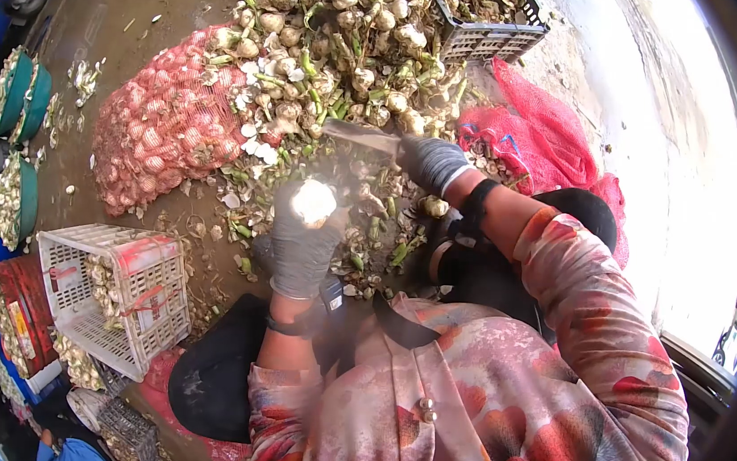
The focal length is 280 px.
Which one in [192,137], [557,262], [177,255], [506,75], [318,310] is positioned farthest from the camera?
[177,255]

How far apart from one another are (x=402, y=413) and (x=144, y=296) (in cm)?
62.3

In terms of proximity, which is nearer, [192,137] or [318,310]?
[318,310]

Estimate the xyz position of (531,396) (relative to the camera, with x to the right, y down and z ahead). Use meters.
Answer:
(0.123, 0.121, 0.149)

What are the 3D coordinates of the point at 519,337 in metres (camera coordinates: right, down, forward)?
(0.142, 0.098, 0.213)

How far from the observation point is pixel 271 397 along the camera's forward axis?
0.899ft

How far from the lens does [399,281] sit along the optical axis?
710 millimetres

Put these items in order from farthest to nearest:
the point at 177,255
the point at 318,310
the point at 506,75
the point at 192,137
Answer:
the point at 177,255 > the point at 506,75 > the point at 192,137 > the point at 318,310

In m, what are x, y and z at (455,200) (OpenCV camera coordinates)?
(0.122, -0.042, 0.370)

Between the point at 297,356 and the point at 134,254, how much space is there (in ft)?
1.630

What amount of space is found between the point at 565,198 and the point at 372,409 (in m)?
0.378

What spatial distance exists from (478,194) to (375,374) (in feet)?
0.815

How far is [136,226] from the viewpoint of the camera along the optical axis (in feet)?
2.096

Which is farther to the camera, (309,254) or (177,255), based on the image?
(177,255)

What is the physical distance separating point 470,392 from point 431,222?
0.524m

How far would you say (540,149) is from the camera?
644 mm

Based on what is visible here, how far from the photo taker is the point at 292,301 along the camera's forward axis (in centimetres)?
31.2

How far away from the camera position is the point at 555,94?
64.0cm

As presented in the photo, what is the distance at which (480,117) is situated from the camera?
60.7cm

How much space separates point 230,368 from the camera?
324 millimetres

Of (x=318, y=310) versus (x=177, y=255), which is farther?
(x=177, y=255)

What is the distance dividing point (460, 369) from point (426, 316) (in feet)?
0.393

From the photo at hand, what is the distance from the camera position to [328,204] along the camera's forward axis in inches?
12.06
